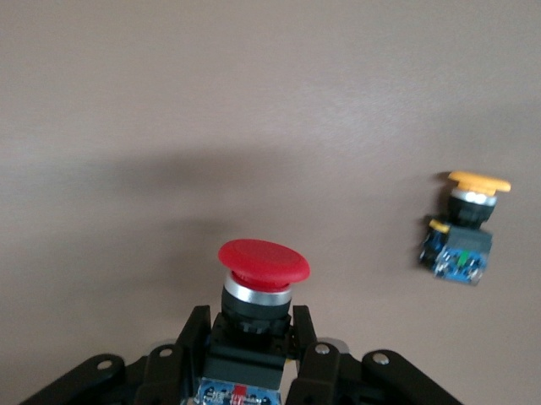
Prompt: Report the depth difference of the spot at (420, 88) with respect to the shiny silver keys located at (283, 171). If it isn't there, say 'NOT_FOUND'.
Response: NOT_FOUND

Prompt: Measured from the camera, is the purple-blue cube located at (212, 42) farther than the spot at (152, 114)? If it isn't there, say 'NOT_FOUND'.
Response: NOT_FOUND

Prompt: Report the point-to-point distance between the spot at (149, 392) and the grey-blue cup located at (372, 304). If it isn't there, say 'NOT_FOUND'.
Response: NOT_FOUND

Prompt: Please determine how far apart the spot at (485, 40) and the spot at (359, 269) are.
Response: 19.0 cm

